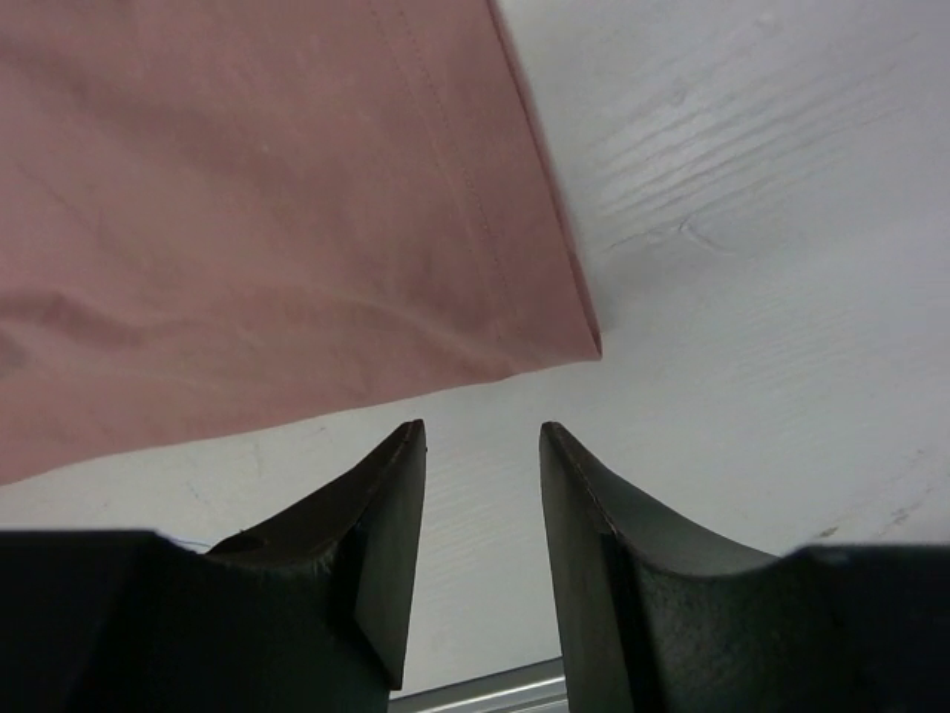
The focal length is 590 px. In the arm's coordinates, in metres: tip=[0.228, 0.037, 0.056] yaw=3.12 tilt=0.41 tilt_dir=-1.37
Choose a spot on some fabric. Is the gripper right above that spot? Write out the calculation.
Fabric: pixel (278, 214)
Going straight down, the gripper lands at: (495, 361)
Gap right in the picture ≈ -0.062 m
Gap up in the picture ≈ 0.047 m
Picture right, in the arm's axes = (cos(yaw), sin(yaw)) = (cos(3.12), sin(3.12)) = (-1.000, 0.022)
Picture up, in the arm's axes = (-sin(yaw), cos(yaw)) = (-0.022, -1.000)
Move = gap right × picture right + gap up × picture up = -0.062 × (-1.000, 0.022) + 0.047 × (-0.022, -1.000) = (0.061, -0.048) m
Target = tip + move = (0.228, 0.037) + (0.061, -0.048) = (0.289, -0.011) m
Length of the move = √(0.061² + (-0.048)²) = 0.078 m
Lined up (within 0.02 m)? 0.078 ≥ 0.02, so no
